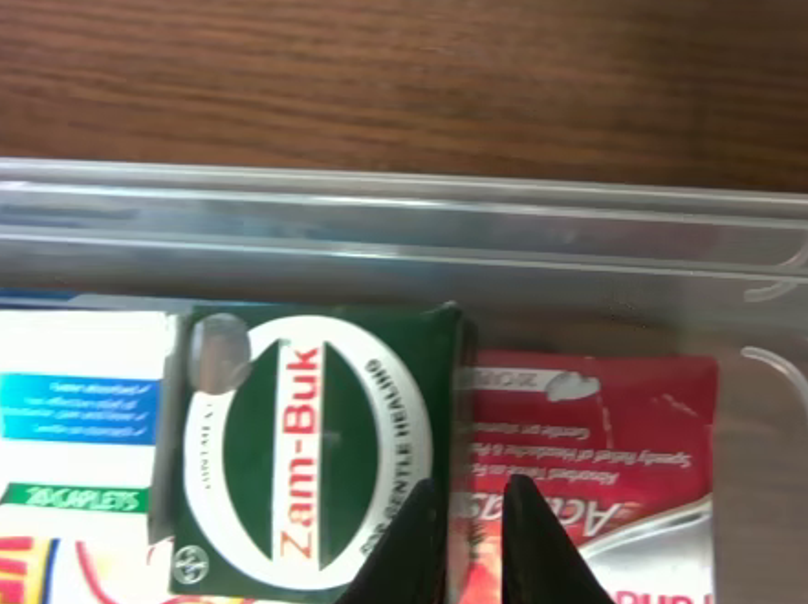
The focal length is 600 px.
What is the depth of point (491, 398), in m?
0.138
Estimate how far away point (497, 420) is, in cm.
13.7
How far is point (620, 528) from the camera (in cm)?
13.5
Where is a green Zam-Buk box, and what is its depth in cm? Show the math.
Location: (325, 407)
Edges: (313, 603), (329, 308)
Size in the image = √((329 - 313)² + (603 - 308)²) = 295 px
Physical size ≈ 5.6 cm
Depth = focal length · physical size / size in the image = 600 · 5.6 / 295 = 11.4 cm
